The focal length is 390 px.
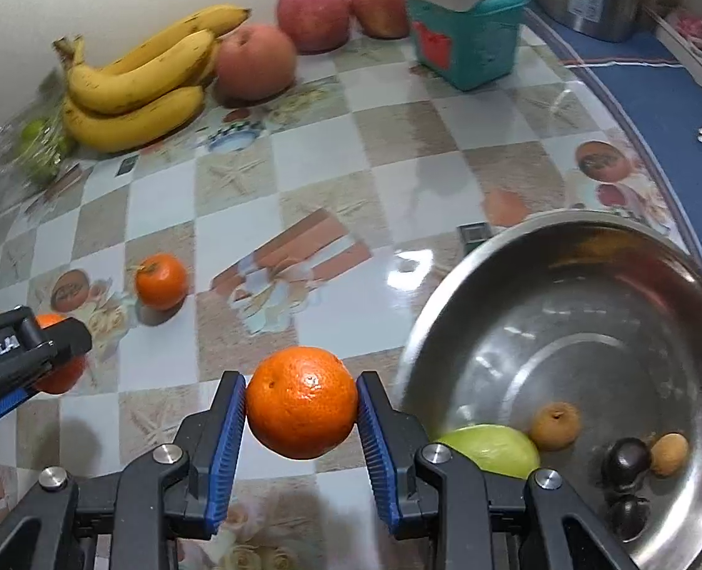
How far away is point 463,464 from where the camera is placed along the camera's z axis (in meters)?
0.07

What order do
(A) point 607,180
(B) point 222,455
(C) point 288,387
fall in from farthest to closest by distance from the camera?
(A) point 607,180
(C) point 288,387
(B) point 222,455

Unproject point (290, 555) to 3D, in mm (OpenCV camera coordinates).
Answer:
(-28, 149, 171)

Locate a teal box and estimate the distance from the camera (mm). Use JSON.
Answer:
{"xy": [471, 30], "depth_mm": 223}

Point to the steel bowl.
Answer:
(674, 517)

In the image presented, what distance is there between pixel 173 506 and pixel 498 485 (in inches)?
2.66

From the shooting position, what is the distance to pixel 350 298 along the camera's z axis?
0.23 m

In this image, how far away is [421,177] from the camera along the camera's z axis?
24.9 cm

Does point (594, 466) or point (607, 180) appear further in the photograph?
point (607, 180)

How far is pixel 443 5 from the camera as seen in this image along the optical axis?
0.669 ft

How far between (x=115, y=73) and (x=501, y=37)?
1.160 feet

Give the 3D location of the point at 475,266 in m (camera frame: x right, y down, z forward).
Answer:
(0.063, -0.009, 0.187)

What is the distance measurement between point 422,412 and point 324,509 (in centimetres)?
7.6

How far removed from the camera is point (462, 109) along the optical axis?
27.2 centimetres

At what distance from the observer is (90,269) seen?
10.55 inches

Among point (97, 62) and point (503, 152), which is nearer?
point (503, 152)

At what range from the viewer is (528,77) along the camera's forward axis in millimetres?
280

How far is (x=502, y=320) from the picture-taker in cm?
20.5

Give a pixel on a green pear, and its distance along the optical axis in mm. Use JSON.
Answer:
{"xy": [489, 450], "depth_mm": 152}

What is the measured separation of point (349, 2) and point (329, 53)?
59 millimetres
